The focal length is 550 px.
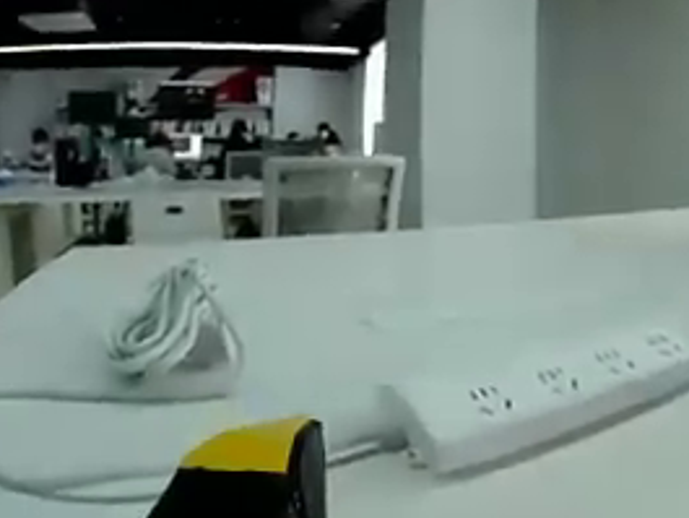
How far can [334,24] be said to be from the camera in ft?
16.080

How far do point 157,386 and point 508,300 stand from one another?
14.48 inches

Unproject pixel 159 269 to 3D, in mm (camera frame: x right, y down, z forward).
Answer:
(-275, 23, 781)

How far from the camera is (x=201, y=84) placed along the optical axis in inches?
201.19

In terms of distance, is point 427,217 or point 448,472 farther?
point 427,217

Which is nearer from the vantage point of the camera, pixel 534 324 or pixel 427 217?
pixel 534 324

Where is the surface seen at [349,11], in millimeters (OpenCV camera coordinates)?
(-54, -2204, 4704)

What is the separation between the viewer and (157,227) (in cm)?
227.7

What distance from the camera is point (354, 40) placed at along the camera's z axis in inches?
189.98

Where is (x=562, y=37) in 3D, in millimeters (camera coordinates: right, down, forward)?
(1447, -1518, 3339)

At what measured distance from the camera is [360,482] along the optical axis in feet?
0.868

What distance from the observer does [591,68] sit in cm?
310.7

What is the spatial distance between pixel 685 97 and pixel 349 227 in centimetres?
204.0

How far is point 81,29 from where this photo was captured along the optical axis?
5.077 m

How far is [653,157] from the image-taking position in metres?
2.691

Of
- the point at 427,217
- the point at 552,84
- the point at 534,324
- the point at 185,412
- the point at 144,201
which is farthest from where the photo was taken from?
the point at 552,84

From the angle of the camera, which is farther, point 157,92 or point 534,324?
point 157,92

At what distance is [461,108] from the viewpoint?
2.739 metres

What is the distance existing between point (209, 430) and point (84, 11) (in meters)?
5.954

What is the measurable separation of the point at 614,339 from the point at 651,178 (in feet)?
9.492

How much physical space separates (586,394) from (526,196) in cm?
277.3

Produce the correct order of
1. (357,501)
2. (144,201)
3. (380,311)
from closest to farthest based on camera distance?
(357,501), (380,311), (144,201)

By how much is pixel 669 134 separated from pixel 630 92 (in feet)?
1.332
